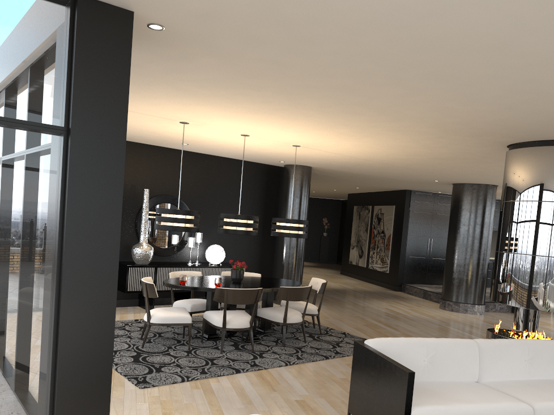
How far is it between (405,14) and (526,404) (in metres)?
2.69

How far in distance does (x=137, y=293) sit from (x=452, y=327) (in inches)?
218

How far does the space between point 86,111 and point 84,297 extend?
1.01m

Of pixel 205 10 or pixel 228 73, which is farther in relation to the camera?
pixel 228 73

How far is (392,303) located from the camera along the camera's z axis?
36.3 feet

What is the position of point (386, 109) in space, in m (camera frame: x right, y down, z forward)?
(1.01, -0.89, 4.71)

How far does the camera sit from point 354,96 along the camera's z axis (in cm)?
432

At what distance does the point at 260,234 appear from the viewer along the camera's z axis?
996 cm

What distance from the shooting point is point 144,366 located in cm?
506

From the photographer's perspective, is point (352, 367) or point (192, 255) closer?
point (352, 367)

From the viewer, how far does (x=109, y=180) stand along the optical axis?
2817mm

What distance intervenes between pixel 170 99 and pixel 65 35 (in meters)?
2.23

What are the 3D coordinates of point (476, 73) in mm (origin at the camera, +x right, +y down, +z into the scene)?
(1340, -899, 3462)

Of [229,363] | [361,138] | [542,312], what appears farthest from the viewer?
[542,312]

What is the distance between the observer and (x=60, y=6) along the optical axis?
2.77 m

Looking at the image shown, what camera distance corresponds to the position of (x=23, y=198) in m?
2.67

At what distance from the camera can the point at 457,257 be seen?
1056 cm

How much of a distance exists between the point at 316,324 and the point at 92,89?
5968 mm

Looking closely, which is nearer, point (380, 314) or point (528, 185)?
point (528, 185)

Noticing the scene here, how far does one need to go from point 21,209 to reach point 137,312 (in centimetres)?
548

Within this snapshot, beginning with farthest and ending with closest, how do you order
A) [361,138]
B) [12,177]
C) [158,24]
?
[361,138] → [158,24] → [12,177]

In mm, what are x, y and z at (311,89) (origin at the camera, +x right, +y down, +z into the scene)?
(286, -964, 4214)

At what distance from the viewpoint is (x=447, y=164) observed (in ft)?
26.3
